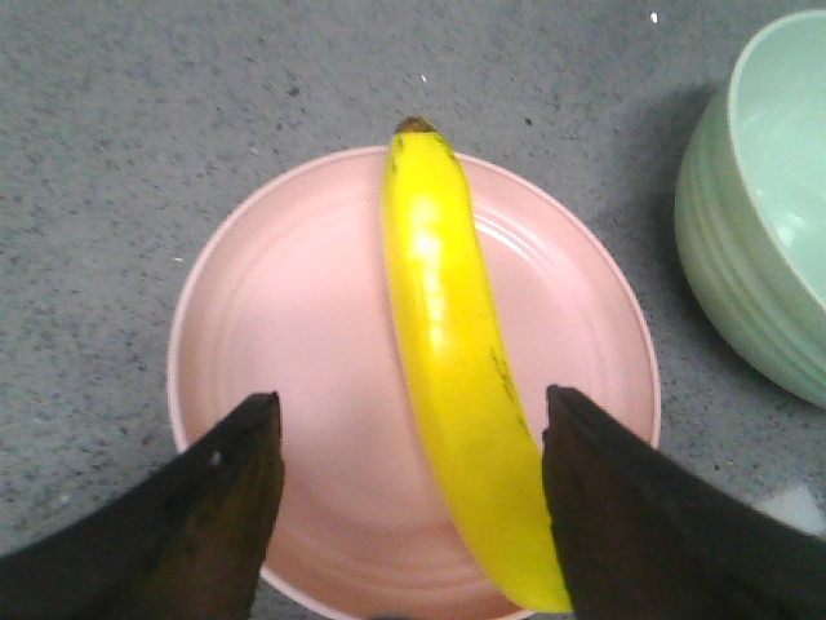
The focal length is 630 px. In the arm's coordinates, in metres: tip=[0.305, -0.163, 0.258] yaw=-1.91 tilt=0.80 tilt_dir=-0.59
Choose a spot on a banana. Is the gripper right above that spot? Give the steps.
Banana: pixel (451, 375)
Going straight down, the gripper lands at: (307, 512)
Gap right in the image: about 0.038 m
Gap up in the image: about 0.042 m
Image right, in the arm's axes = (cos(yaw), sin(yaw)) = (cos(-1.91), sin(-1.91)) = (-0.333, -0.943)
Image up, in the arm's axes = (-sin(yaw), cos(yaw)) = (0.943, -0.333)
Move = gap right * image right + gap up * image up = 0.038 * (-0.333, -0.943) + 0.042 * (0.943, -0.333) = (0.027, -0.050) m
New position = tip + move = (0.305, -0.163) + (0.027, -0.050) = (0.332, -0.213) m
Distance to move = sqrt(0.027^2 + (-0.050)^2) = 0.057 m
Lined up (within 0.02 m)? 0.057 >= 0.02, so no
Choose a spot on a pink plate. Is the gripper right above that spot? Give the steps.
Pink plate: pixel (270, 349)
Going straight down, the gripper lands at: (307, 512)
Gap right in the image: about -0.019 m
Gap up in the image: about 0.060 m
Image right, in the arm's axes = (cos(yaw), sin(yaw)) = (cos(-1.91), sin(-1.91)) = (-0.333, -0.943)
Image up, in the arm's axes = (-sin(yaw), cos(yaw)) = (0.943, -0.333)
Move = gap right * image right + gap up * image up = -0.019 * (-0.333, -0.943) + 0.060 * (0.943, -0.333) = (0.063, -0.002) m
New position = tip + move = (0.305, -0.163) + (0.063, -0.002) = (0.368, -0.165) m
Distance to move = sqrt(0.063^2 + (-0.002)^2) = 0.063 m
Lined up (within 0.02 m)? 0.063 >= 0.02, so no
